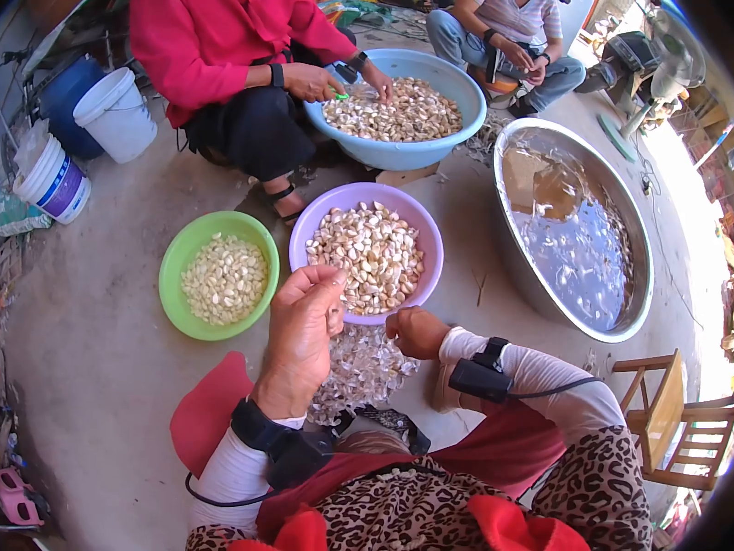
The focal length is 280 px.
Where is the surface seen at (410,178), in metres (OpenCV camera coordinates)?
(0.140, -0.299, 0.827)

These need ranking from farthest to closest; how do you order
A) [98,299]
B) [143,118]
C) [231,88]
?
[143,118]
[98,299]
[231,88]

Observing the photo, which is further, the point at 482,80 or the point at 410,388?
the point at 482,80

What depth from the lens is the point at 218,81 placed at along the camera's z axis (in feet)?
1.132

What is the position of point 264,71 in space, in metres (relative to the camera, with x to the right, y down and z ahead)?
(-0.177, -0.378, 0.390)

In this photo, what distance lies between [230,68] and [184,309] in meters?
0.572

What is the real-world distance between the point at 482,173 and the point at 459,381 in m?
0.817

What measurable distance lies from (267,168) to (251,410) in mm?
472

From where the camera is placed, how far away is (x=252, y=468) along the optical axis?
192 mm

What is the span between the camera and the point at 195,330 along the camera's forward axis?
0.578m

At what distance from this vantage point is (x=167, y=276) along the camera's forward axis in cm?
60.1

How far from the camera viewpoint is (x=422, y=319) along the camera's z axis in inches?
15.09

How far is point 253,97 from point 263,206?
0.440 m

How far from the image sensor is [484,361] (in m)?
0.293

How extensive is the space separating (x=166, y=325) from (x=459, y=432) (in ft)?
2.839

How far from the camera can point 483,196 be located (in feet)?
2.765

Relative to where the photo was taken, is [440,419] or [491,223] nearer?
[440,419]

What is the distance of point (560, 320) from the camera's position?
75.3 cm

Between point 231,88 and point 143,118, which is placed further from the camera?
point 143,118

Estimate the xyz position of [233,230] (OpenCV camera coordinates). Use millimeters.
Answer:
(-370, -126, 712)

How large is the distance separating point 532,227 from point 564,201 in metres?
0.228

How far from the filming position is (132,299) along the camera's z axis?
0.646 metres

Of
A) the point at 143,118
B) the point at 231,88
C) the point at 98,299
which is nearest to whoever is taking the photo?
the point at 231,88
